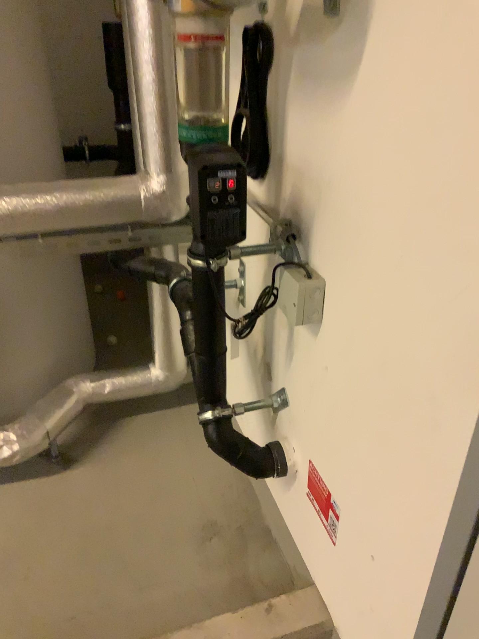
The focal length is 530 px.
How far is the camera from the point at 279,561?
4.26ft

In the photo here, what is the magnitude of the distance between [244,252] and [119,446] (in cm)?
88

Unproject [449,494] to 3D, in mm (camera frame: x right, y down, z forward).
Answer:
(236, 204, 597)

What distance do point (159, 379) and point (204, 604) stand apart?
26.2 inches

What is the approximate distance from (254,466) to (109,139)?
1.81 meters

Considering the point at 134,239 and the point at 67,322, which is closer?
the point at 134,239

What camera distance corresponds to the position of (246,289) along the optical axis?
43.3 inches

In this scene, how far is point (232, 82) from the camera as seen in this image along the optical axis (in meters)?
0.97

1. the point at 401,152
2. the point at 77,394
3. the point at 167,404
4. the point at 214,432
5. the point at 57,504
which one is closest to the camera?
the point at 401,152

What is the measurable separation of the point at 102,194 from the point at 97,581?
900mm

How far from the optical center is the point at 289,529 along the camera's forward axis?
1.23 m

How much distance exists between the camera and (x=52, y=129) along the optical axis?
1.57m

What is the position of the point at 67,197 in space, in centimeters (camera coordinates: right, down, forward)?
(-37, -25, 114)

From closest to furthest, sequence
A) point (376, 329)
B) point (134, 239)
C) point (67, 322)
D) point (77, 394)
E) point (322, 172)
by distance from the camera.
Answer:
point (376, 329)
point (322, 172)
point (134, 239)
point (77, 394)
point (67, 322)

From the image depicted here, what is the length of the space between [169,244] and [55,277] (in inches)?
16.8

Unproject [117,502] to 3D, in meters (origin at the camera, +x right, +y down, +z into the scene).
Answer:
(-0.34, 0.52, 1.47)

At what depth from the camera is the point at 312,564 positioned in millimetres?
1112

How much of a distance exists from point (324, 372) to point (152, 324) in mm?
925

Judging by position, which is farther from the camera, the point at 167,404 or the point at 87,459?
the point at 167,404

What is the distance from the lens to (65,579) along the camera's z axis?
4.16 ft

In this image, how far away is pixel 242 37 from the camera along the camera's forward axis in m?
1.01

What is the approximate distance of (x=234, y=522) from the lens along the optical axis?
4.61 feet

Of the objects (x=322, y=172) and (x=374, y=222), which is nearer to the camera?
(x=374, y=222)
